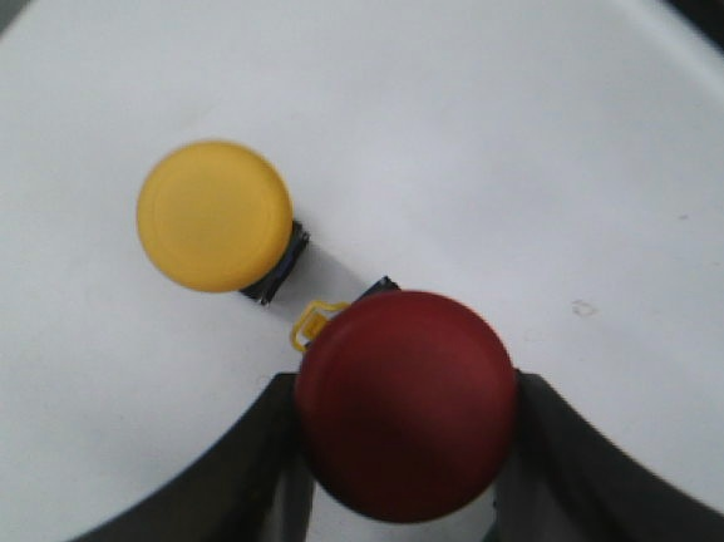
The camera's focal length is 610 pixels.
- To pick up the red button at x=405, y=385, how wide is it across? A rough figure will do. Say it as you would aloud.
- Four centimetres.
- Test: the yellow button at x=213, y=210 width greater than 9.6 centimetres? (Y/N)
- N.
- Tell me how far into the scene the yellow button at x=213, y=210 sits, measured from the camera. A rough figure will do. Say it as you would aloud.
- Sixteen centimetres.
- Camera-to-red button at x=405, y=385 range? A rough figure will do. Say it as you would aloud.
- Ten centimetres.
